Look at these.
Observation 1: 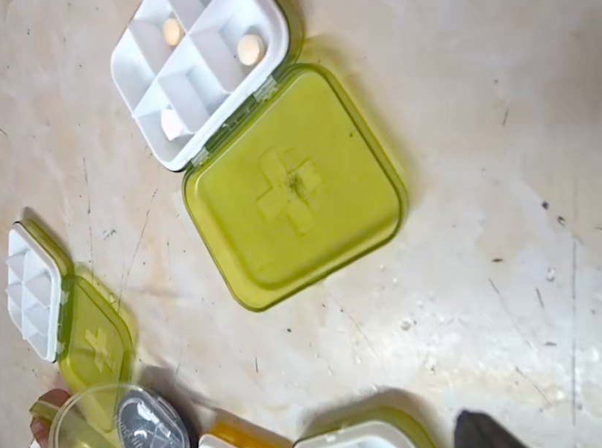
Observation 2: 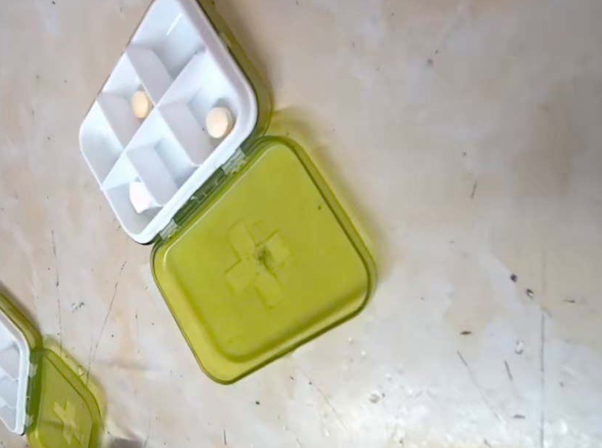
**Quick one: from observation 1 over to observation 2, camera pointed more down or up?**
up

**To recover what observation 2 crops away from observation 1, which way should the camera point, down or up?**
down

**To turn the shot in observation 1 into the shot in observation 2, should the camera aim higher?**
yes

